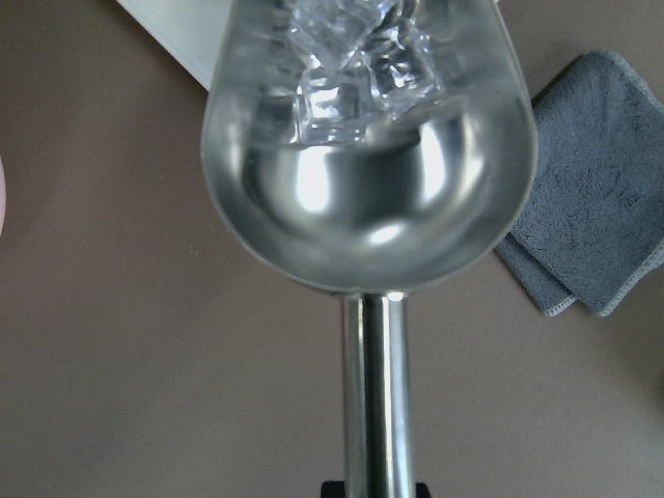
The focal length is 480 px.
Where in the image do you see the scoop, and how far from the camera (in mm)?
[367, 176], 163 mm

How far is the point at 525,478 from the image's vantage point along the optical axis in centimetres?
32.1

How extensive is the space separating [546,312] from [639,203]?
0.089m

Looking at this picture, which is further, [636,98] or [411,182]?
[636,98]

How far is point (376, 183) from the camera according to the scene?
0.537ft

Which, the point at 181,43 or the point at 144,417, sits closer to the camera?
the point at 181,43

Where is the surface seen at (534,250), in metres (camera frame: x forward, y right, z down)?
(0.300, 0.126, 0.002)

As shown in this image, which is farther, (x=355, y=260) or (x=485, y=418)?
(x=485, y=418)

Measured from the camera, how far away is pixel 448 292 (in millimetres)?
311

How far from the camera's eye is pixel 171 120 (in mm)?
302

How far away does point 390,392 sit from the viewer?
4.02 inches

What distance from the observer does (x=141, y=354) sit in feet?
1.029

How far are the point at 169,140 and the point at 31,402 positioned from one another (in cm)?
19.5

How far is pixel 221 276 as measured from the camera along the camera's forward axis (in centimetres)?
31.0

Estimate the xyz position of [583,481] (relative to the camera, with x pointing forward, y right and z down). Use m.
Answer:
(0.321, 0.168, 0.158)

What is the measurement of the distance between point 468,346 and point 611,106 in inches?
6.86

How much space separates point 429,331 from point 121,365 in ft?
0.663

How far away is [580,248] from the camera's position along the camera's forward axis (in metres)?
0.303
